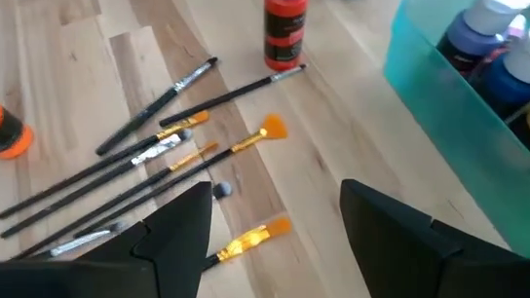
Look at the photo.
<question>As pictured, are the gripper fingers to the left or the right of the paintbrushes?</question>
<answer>right</answer>
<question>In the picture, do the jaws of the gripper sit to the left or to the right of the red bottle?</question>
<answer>left</answer>
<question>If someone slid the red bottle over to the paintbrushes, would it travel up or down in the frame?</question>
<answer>down</answer>
